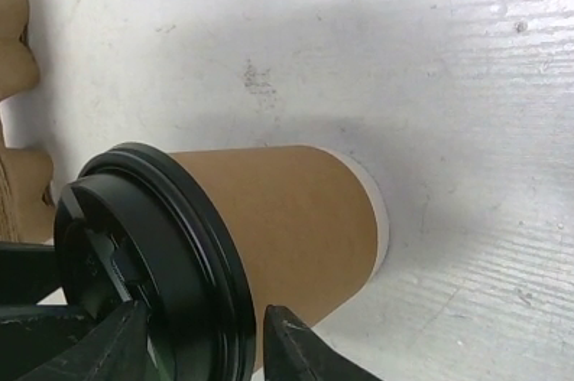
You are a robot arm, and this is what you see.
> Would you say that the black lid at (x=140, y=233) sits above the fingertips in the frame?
Yes.
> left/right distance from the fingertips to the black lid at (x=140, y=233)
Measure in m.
Roughly 0.016 meters left for the black lid at (x=140, y=233).
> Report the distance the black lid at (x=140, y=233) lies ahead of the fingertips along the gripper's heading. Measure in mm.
The black lid at (x=140, y=233): 16 millimeters.
